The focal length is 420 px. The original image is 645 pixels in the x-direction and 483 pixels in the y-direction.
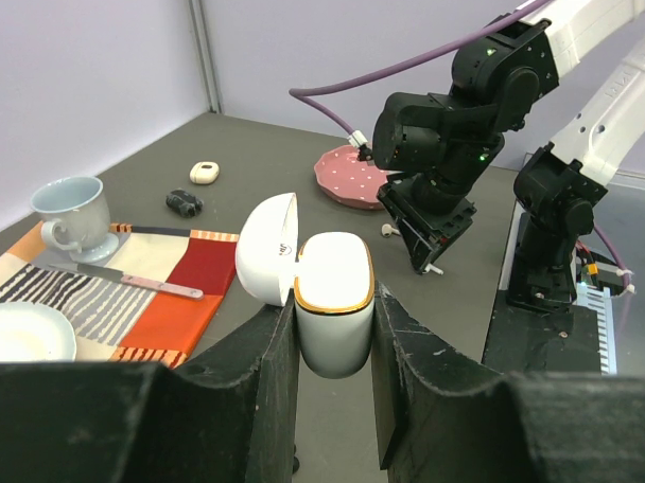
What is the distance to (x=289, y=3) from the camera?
0.809 m

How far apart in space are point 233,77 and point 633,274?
871 millimetres

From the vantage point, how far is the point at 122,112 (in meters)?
0.816

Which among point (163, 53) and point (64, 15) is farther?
point (163, 53)

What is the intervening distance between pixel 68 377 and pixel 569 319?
1.767ft

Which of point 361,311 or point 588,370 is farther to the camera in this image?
point 588,370

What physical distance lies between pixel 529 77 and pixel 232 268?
0.398m

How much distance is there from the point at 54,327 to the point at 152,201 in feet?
0.975

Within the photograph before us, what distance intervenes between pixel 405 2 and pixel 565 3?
44.1cm

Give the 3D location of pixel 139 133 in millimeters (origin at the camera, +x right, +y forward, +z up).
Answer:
(-380, 865, 224)

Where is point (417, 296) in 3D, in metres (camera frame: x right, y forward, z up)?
(0.118, 0.514, -0.068)

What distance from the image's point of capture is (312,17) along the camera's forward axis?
0.803 metres

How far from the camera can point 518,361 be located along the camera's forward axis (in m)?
0.434

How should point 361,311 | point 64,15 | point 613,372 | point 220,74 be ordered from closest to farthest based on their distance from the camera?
point 361,311
point 613,372
point 64,15
point 220,74

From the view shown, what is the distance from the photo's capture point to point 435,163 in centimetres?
39.0

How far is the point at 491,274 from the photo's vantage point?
53.9 centimetres

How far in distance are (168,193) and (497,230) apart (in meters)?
0.535

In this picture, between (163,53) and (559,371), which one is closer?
(559,371)

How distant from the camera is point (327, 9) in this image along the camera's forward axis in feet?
2.563

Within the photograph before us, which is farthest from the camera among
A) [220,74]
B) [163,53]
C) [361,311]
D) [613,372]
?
[220,74]

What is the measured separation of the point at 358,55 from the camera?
2.648ft

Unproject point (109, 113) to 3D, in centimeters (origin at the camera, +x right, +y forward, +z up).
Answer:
(-40.4, 79.0, 24.3)

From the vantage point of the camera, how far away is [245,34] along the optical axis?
89.0 centimetres
